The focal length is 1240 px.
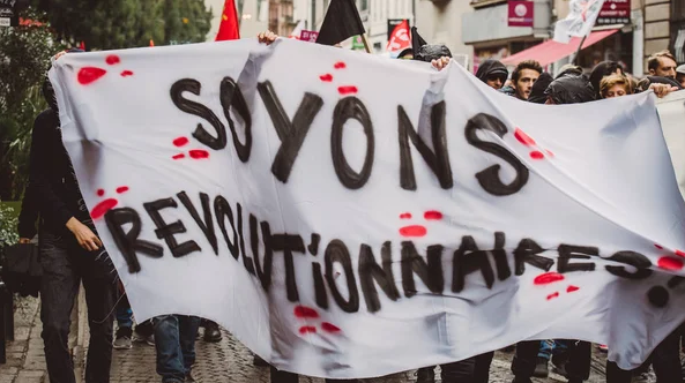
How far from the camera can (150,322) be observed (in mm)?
8657

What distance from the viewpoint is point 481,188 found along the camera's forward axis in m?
5.61

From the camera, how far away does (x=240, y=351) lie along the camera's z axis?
8.54 metres

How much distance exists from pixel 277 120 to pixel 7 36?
1055 centimetres

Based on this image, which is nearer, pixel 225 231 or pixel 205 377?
pixel 225 231

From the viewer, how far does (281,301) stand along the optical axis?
18.2ft

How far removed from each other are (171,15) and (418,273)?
140ft

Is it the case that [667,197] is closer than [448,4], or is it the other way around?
[667,197]

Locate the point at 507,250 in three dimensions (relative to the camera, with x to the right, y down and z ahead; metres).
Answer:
(0.74, 0.27, 5.57)

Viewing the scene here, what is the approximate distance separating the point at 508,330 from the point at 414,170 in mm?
833

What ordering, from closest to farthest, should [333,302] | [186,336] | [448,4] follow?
[333,302] → [186,336] → [448,4]

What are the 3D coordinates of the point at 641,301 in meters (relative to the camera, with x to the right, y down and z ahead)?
(1.36, 0.50, 5.65)

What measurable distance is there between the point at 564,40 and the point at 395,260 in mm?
14328

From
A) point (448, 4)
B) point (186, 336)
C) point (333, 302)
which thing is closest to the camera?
point (333, 302)

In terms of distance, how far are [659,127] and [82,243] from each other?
2.76 meters

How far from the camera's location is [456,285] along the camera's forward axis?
5565 millimetres

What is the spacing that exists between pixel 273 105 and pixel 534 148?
3.99ft

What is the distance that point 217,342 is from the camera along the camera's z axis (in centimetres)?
887

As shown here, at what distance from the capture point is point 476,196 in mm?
5593

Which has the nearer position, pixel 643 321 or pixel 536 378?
pixel 643 321

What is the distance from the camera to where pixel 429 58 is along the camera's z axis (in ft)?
22.4

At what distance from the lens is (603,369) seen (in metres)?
8.12

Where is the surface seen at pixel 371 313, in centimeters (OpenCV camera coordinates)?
(13, 54, 549)
